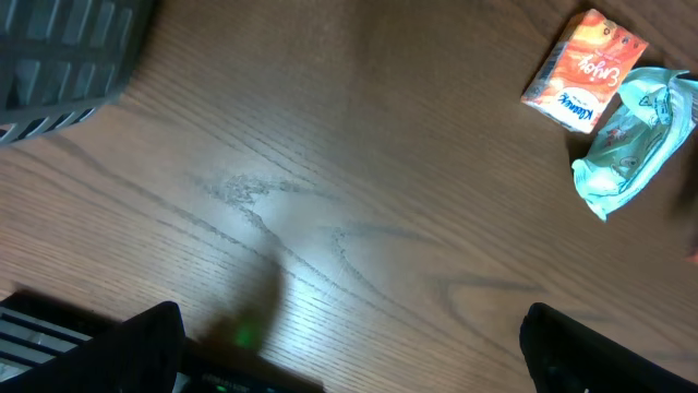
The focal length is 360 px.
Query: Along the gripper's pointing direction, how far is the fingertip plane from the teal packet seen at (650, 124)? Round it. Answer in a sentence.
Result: Along the tool axis, the teal packet seen at (650, 124) sits beyond the tool tip by 19 centimeters.
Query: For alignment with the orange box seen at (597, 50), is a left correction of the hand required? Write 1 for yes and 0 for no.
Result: 0
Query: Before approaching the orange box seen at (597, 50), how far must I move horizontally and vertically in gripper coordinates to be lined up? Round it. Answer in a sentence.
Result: To center the orange box seen at (597, 50) on the tool axis, the gripper moves 18 centimeters to the right and 6 centimeters up.
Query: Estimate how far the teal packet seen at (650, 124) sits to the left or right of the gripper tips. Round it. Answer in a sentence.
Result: The TCP must translate sideways to align with the teal packet seen at (650, 124), by 22 centimeters to the right.
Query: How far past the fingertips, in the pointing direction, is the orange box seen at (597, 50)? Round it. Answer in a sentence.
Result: The gripper's remaining advance to be level with the orange box seen at (597, 50) is 20 centimeters.
